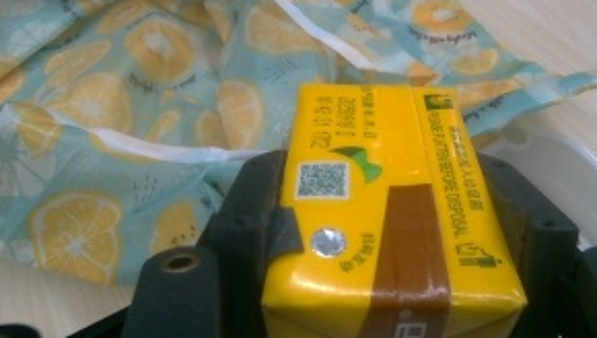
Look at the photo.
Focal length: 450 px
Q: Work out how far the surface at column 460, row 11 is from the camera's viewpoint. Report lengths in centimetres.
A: approximately 33.1 centimeters
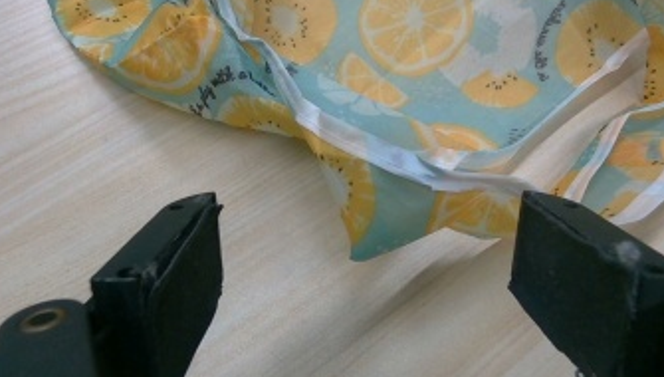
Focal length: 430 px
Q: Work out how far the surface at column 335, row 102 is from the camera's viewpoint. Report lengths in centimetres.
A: approximately 17.2 centimeters
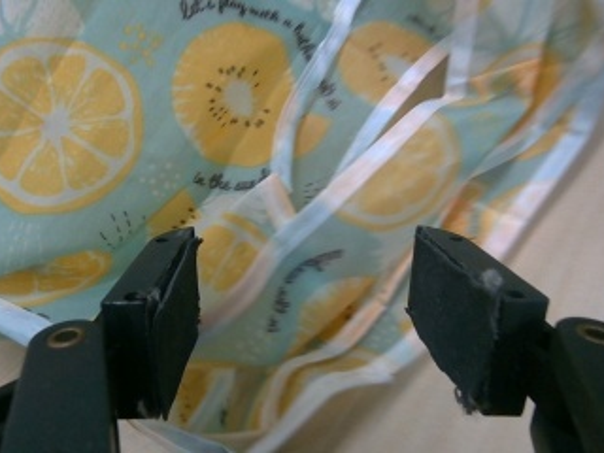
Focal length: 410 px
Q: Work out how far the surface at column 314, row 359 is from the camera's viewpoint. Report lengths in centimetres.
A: approximately 13.9 centimeters
